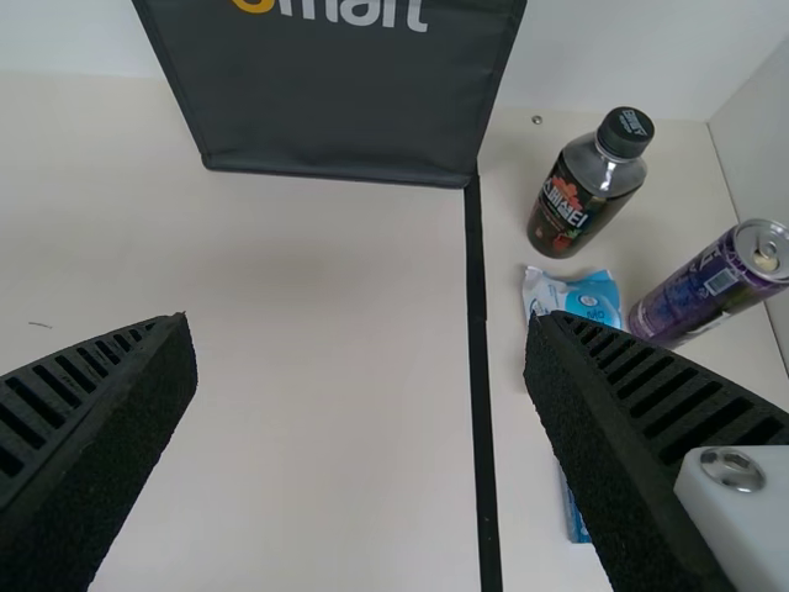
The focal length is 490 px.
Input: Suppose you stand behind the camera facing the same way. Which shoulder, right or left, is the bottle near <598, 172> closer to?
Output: right
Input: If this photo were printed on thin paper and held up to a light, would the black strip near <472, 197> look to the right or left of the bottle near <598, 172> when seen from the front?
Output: left
